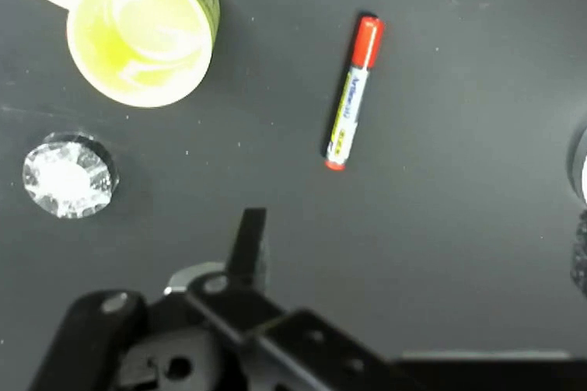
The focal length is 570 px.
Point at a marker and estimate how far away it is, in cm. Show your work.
Position in the image: (372, 26)
Endpoints: (335, 170), (373, 16)
Size in pixels = sqrt((373 - 335)^2 + (170 - 16)^2) = 159 px
Physical size: about 13.2 cm
Depth = focal length * physical size / size in pixels = 570 * 13.2 / 159 = 47.3 cm
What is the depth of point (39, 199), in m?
0.47
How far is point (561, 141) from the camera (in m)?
0.52
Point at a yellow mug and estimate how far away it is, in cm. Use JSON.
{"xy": [140, 3], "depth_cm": 42.2}
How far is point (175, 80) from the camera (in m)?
0.38
